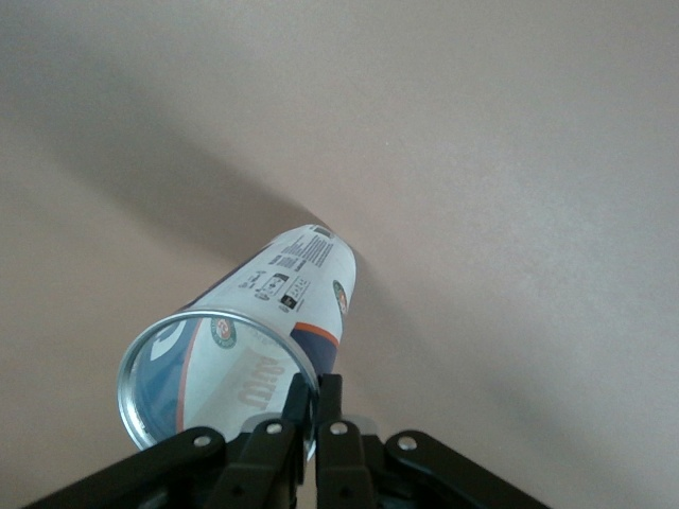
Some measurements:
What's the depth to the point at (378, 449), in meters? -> That's 0.117 meters.
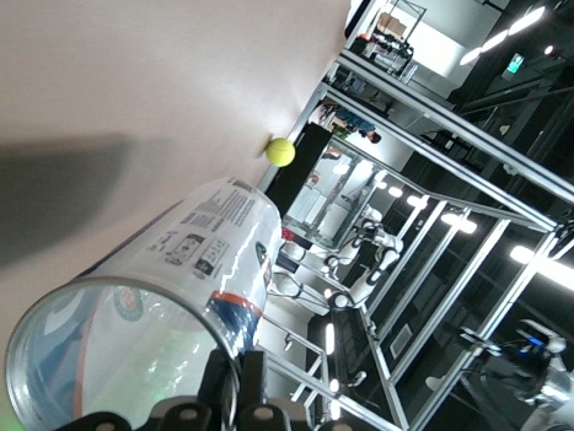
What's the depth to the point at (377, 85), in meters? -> That's 1.393 meters.
